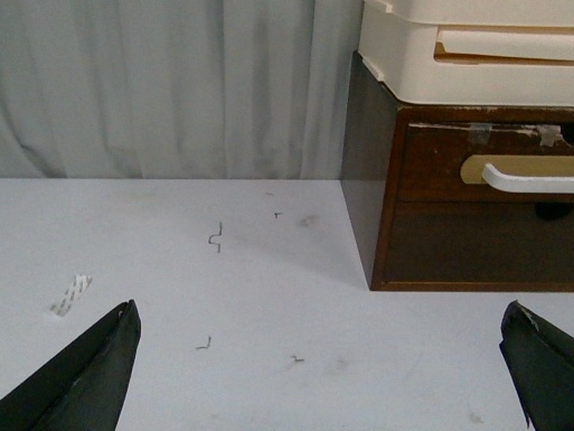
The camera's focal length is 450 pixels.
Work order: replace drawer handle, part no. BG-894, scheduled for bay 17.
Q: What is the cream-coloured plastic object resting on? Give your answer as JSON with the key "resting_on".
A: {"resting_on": "the dark brown wooden cabinet"}
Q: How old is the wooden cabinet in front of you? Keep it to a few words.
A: Can't tell from the photo.
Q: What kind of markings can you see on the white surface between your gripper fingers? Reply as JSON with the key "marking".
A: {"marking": "small dark squiggles and short angular lines"}
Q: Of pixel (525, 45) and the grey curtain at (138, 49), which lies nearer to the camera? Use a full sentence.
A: For pixel (525, 45) versus the grey curtain at (138, 49), closer to the camera is pixel (525, 45).
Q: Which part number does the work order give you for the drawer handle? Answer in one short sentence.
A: The part number is BG-894.
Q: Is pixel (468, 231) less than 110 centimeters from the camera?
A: Yep
